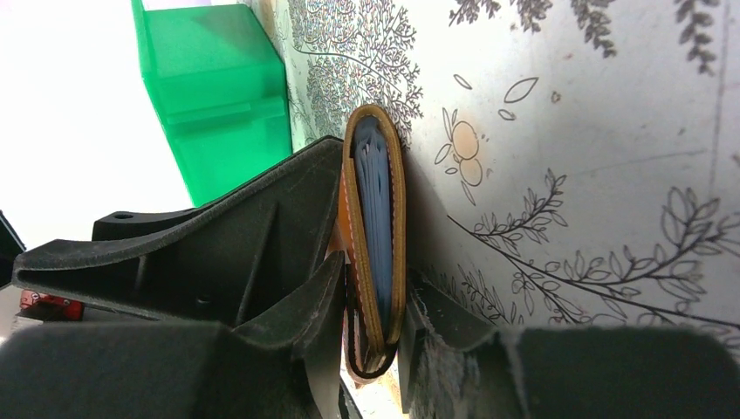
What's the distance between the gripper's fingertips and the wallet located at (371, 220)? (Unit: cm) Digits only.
2.7
